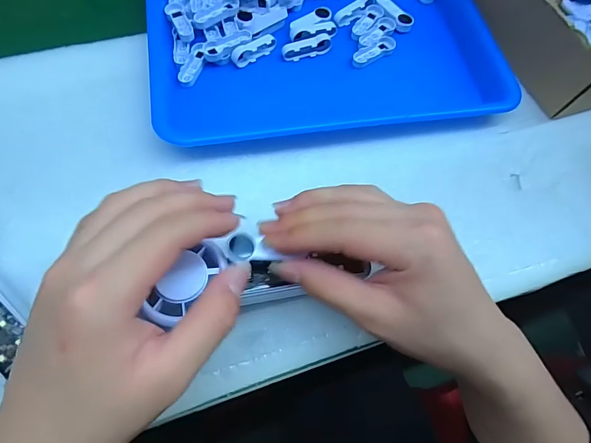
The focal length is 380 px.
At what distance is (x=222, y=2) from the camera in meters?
0.37

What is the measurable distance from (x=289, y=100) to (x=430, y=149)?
0.14m

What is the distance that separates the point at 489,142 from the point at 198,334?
320 millimetres

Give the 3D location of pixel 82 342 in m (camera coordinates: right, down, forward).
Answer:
(-0.087, 0.049, 0.154)

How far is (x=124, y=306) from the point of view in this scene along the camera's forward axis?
0.521 ft

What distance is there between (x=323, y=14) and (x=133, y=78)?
20.5 cm

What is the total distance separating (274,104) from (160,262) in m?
0.24

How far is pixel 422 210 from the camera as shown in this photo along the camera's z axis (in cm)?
21.9

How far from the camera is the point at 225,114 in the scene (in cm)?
35.0

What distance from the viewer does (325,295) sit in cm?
22.5

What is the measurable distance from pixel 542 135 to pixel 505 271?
151 millimetres

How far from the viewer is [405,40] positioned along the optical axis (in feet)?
1.28

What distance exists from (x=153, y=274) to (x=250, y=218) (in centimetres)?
13.4

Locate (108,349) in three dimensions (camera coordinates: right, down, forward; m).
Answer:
(-0.078, 0.053, 0.158)

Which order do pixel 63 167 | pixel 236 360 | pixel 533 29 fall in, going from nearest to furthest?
pixel 236 360, pixel 63 167, pixel 533 29

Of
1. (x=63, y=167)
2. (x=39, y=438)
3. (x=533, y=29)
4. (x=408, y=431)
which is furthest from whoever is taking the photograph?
(x=408, y=431)

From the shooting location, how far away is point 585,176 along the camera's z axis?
1.179 feet

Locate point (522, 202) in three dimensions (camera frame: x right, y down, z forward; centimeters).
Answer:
(19.7, -1.7, 34.5)

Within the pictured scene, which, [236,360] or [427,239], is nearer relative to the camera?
[427,239]

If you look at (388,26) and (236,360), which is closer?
(236,360)

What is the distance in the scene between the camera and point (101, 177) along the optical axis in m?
0.31

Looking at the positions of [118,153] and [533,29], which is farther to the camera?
[533,29]

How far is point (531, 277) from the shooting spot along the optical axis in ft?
1.04
